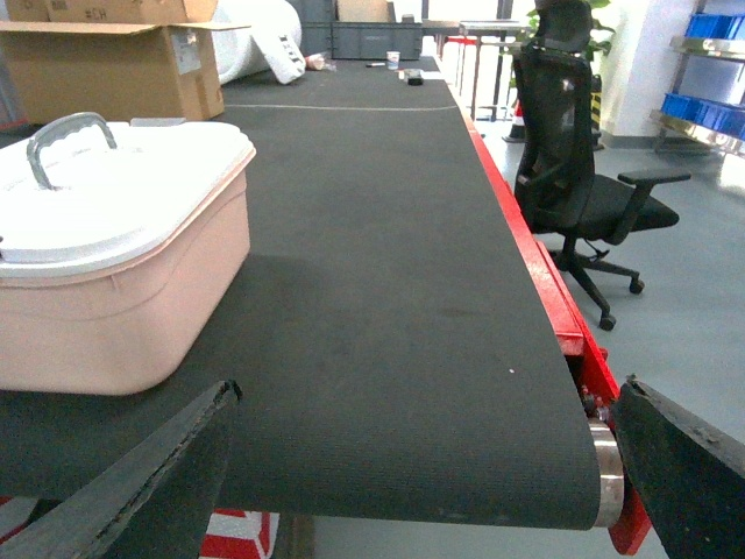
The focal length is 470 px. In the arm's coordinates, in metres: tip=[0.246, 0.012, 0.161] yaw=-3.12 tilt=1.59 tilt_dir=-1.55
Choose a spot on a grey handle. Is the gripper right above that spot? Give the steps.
Grey handle: pixel (63, 127)
Spot straight below the gripper: below the image
Error right in the image ≈ -0.288 m
Error up in the image ≈ 0.342 m
Image right, in the arm's axes = (cos(yaw), sin(yaw)) = (cos(-3.12), sin(-3.12)) = (-1.000, -0.022)
Image up, in the arm's axes = (-sin(yaw), cos(yaw)) = (0.022, -1.000)
Move = error right × image right + error up × image up = -0.288 × (-1.000, -0.022) + 0.342 × (0.022, -1.000) = (0.296, -0.336) m
New position = tip + move = (0.246, 0.012) + (0.296, -0.336) = (0.542, -0.324) m
Length of the move = √(0.296² + (-0.336)²) = 0.448 m
Lined up (within 0.02 m)? 0.448 ≥ 0.02, so no
